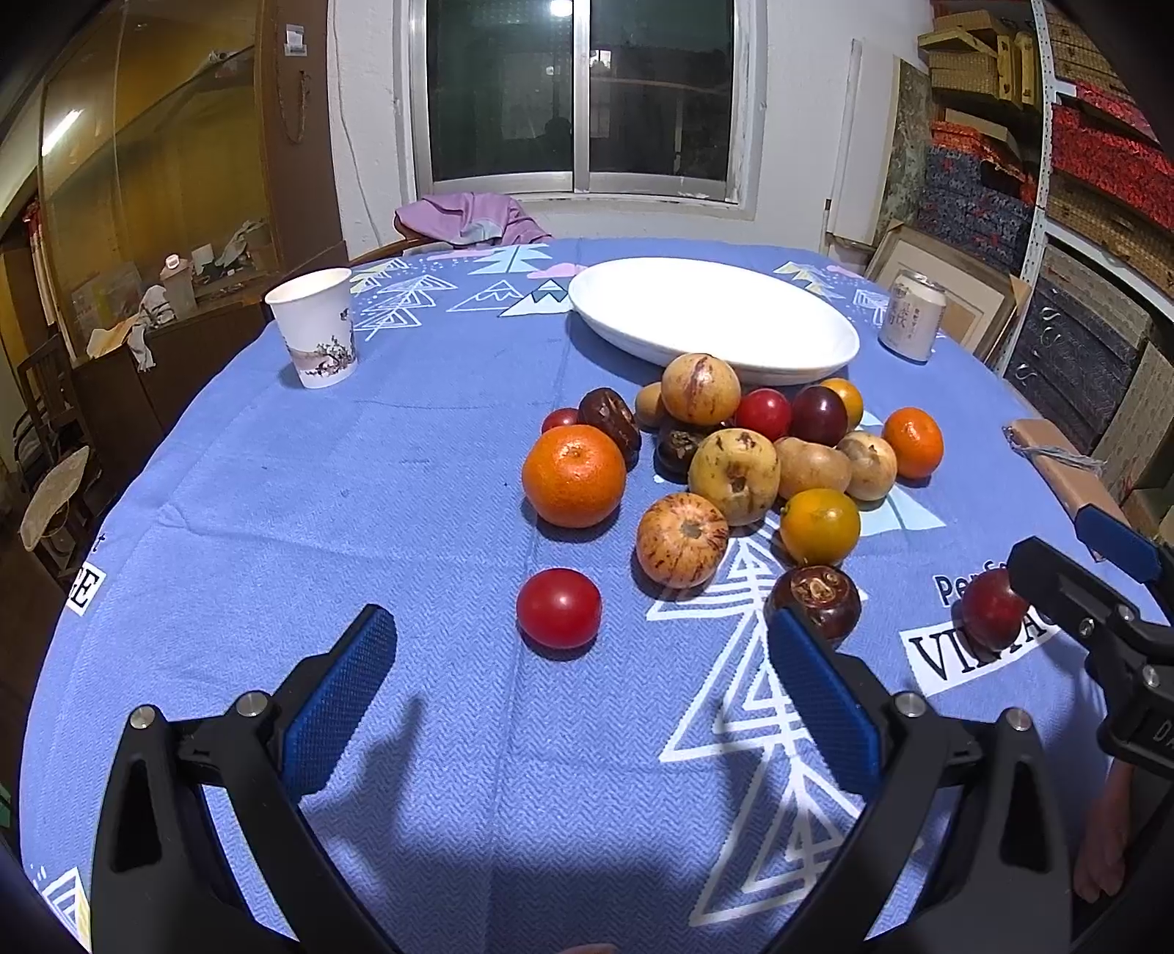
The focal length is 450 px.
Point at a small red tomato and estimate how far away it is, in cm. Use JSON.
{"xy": [560, 604], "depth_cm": 15.3}
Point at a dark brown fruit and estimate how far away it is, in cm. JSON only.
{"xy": [601, 409], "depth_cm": 22.5}
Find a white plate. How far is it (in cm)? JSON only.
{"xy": [658, 310], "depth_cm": 40.1}
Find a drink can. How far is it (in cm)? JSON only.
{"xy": [910, 326], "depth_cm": 35.6}
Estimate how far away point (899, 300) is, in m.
0.357
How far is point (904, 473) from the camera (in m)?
0.234
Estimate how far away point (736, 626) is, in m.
0.172
